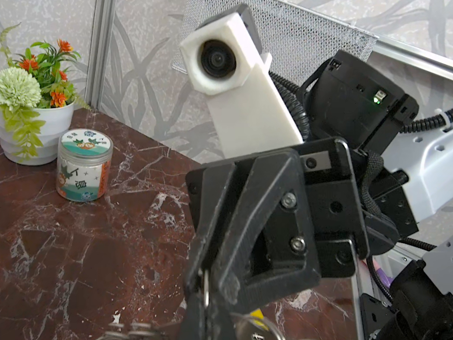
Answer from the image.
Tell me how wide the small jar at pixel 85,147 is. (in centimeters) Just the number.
7.8
